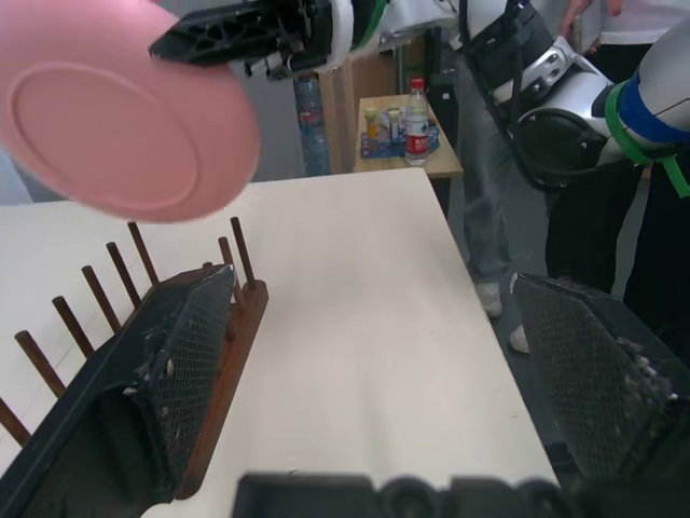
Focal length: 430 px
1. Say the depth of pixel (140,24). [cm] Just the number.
21.2
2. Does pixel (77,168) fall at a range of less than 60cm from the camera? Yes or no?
yes
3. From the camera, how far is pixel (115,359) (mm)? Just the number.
63
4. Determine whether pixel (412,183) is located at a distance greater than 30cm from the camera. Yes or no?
yes
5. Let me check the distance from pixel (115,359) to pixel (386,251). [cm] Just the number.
42.5
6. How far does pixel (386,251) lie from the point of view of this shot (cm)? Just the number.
48.0
